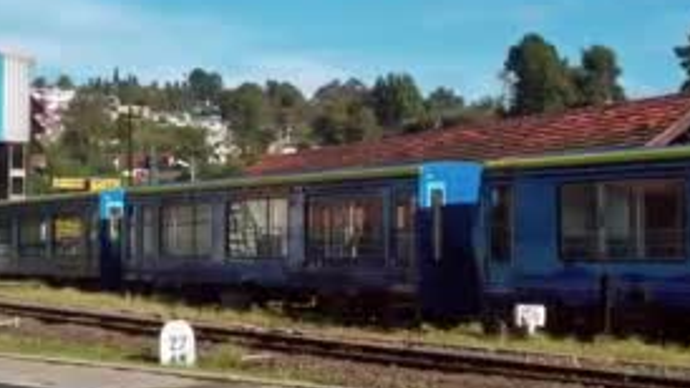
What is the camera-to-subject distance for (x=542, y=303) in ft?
71.8

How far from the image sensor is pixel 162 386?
1400cm

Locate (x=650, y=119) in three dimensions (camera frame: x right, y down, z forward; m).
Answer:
(6.61, -1.62, 31.72)

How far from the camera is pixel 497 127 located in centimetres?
3929

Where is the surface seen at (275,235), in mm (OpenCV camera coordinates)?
(-1322, 790, 27619)

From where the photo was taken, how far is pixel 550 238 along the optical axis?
70.8ft

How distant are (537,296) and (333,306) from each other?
544cm

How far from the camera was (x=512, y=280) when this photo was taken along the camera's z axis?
73.1 feet

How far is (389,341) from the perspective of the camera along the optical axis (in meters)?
21.0

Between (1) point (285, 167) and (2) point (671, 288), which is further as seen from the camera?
(1) point (285, 167)

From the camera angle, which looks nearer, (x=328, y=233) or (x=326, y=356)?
(x=326, y=356)

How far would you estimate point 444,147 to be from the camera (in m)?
39.9

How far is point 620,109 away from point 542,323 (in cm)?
1387

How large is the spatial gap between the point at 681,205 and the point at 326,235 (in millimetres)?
8004

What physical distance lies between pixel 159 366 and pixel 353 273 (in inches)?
359

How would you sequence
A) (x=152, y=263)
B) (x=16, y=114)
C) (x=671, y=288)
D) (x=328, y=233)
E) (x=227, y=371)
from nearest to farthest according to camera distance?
(x=227, y=371)
(x=671, y=288)
(x=328, y=233)
(x=152, y=263)
(x=16, y=114)

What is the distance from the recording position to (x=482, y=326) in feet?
75.2

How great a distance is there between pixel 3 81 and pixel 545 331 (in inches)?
1601

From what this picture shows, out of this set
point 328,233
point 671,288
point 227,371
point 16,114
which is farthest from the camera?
point 16,114

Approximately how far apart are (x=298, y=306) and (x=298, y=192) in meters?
2.71

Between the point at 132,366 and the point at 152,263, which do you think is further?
the point at 152,263

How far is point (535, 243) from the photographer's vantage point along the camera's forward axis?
71.5 ft

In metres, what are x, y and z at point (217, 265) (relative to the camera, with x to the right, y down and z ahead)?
(-2.61, 1.47, 29.73)
